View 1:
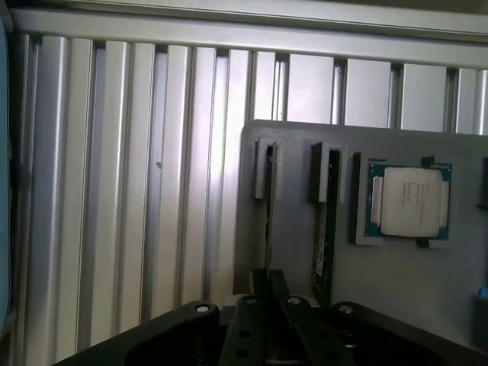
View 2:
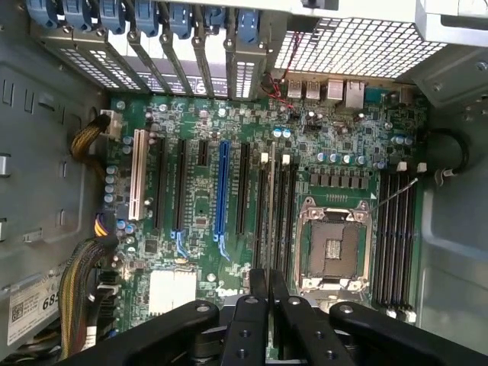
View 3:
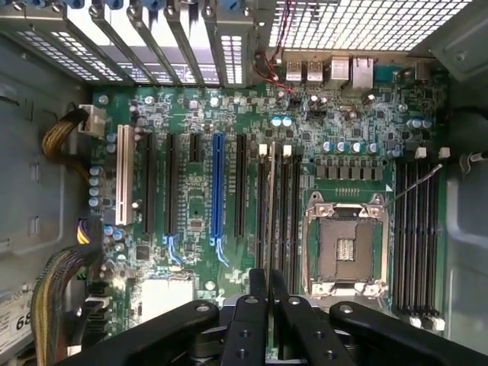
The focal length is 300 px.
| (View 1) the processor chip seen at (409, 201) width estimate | 5 cm. |
